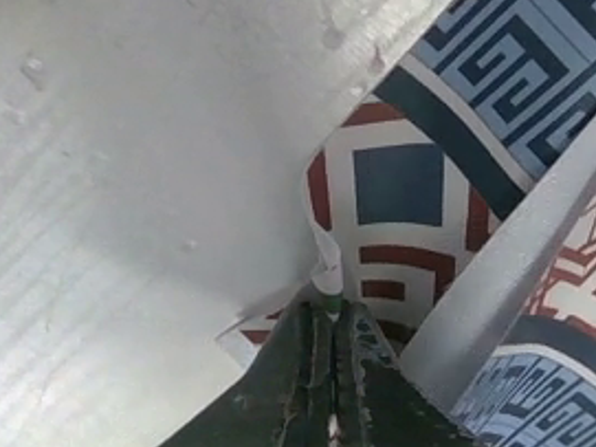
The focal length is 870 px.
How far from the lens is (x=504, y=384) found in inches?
6.14

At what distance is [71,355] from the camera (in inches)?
5.90

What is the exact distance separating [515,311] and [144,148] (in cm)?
6.6

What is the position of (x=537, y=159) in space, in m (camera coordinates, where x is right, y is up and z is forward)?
(0.038, 0.010, 0.134)

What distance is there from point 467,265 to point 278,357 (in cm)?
4.2

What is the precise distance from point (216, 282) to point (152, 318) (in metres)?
0.01

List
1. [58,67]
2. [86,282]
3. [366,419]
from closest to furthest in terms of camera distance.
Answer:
[366,419] → [58,67] → [86,282]

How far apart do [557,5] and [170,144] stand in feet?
0.20

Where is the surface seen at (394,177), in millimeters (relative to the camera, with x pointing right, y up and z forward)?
(15, 7, 135)

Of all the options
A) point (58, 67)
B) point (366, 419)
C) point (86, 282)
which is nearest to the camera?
point (366, 419)

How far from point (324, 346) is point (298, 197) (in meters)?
0.03

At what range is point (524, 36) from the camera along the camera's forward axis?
4.91 inches

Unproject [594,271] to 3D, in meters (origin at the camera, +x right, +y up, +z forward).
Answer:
(0.051, -0.008, 0.145)

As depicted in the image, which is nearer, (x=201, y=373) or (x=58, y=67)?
(x=58, y=67)

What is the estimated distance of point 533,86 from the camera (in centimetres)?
12.9

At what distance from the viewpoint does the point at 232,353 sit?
0.504ft

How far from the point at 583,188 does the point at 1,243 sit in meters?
0.09

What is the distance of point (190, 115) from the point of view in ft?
0.42

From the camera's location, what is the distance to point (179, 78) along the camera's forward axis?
0.407 feet

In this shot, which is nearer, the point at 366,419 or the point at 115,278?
the point at 366,419

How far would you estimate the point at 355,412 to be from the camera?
94 mm

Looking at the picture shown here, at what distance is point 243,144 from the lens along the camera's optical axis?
0.430 ft
